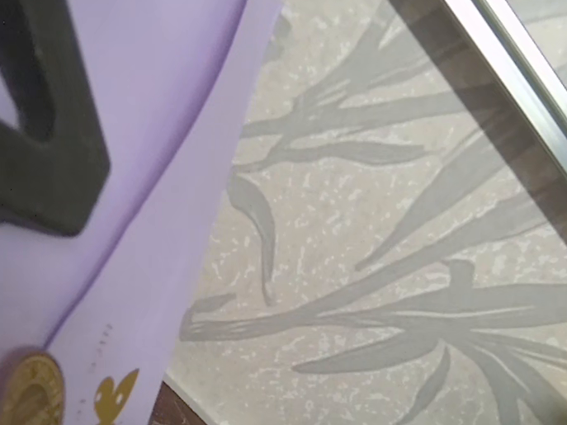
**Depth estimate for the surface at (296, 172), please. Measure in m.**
It's 0.499 metres away.

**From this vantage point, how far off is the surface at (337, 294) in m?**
I'd estimate 0.524 metres.

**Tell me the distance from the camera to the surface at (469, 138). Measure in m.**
About 0.480 metres from the camera.

